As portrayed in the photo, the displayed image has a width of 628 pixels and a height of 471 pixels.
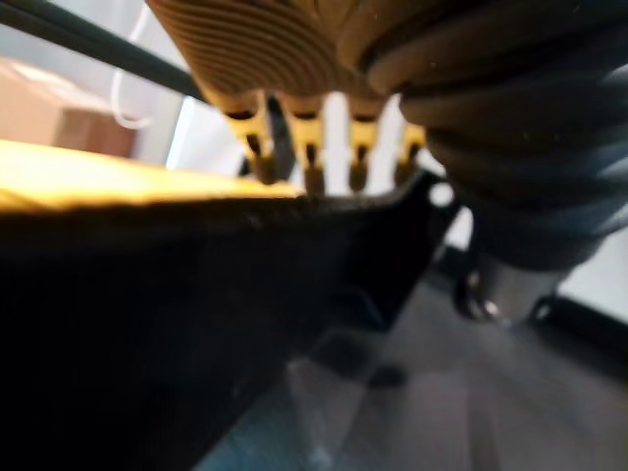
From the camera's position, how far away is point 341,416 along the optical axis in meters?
0.091

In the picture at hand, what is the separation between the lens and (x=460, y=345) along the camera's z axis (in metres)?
0.164

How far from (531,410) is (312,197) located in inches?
5.09

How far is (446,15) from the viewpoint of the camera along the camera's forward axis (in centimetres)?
3.9

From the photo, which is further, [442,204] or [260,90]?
[442,204]

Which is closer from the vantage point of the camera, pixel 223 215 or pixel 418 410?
pixel 223 215

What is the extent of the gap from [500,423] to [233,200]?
4.95 inches

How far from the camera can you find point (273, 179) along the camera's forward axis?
4.86 inches

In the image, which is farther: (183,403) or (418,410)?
(418,410)

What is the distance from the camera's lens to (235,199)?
0.068 meters

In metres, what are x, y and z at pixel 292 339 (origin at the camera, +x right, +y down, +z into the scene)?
(-0.011, 0.035, 0.111)

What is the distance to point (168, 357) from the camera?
0.201 feet

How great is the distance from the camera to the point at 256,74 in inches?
2.49

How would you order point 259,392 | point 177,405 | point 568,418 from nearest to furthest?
point 177,405 → point 259,392 → point 568,418

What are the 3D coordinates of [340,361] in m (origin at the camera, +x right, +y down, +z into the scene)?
(0.007, 0.046, 0.116)

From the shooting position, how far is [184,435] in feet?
0.234

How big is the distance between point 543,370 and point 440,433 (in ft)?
0.306

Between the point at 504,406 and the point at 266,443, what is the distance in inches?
4.01

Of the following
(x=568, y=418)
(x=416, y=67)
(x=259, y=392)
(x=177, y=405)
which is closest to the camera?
(x=416, y=67)

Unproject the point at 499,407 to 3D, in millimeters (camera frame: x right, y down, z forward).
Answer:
(71, 66, 120)

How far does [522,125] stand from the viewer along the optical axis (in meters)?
0.067

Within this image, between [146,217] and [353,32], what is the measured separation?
0.044 metres
